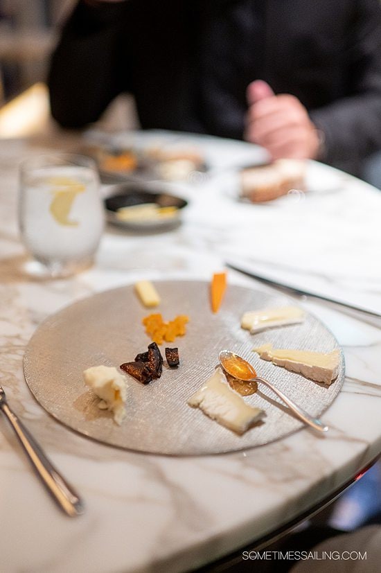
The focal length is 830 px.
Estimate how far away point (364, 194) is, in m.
1.214
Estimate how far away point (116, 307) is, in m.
0.815
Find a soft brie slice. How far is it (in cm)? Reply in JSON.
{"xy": [304, 362], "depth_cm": 68.8}
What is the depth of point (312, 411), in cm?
64.5
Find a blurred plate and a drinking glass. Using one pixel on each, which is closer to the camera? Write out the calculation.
Blurred plate: at (143, 207), depth ≈ 110.3 cm
Drinking glass: at (60, 212), depth ≈ 88.8 cm
Depths: 88.8 < 110.3
Closer: drinking glass
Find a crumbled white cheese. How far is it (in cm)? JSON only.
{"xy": [108, 389], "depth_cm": 64.4}
